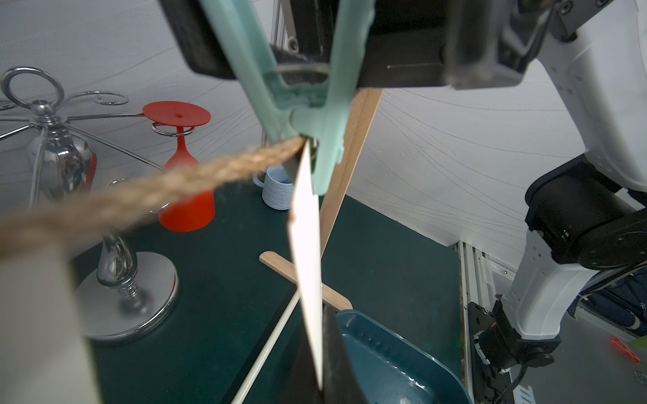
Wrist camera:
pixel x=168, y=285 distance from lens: 39.8 centimeters
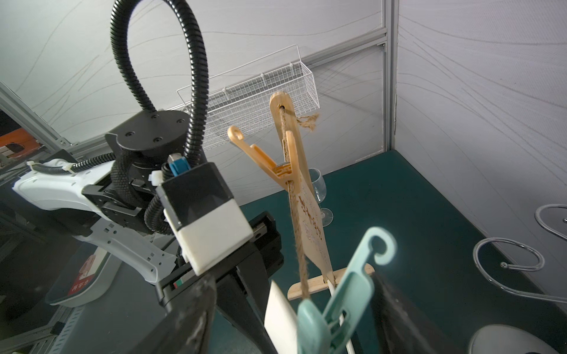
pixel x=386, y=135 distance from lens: 74.9 centimeters
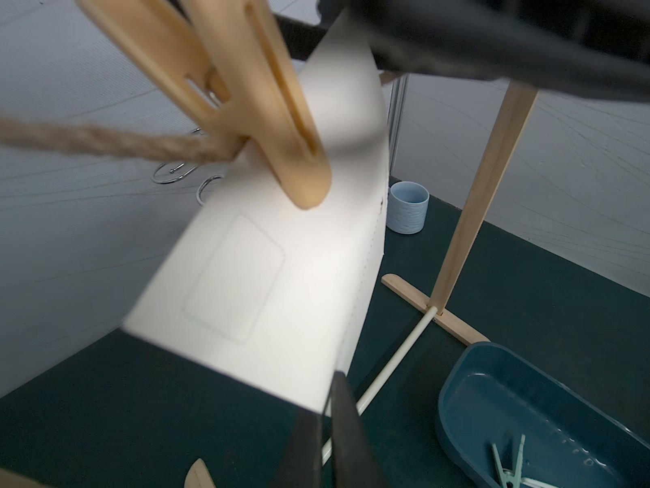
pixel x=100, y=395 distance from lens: 40.6 centimeters
